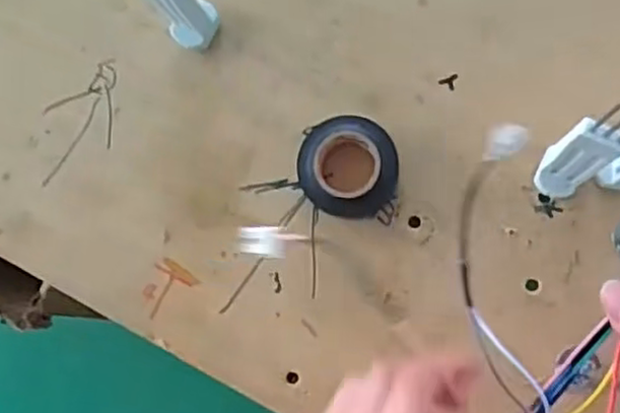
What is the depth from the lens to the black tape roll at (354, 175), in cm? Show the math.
Opposite edges: (347, 115), (347, 219)
Physical size parallel to the image plane ≈ 5.9 cm
Size in the image = 219 - 115 = 104 px
Focal length ≈ 720 px
Distance from the camera = focal length × physical size / size in the image = 720 × 5.9 / 104 = 40.8 cm
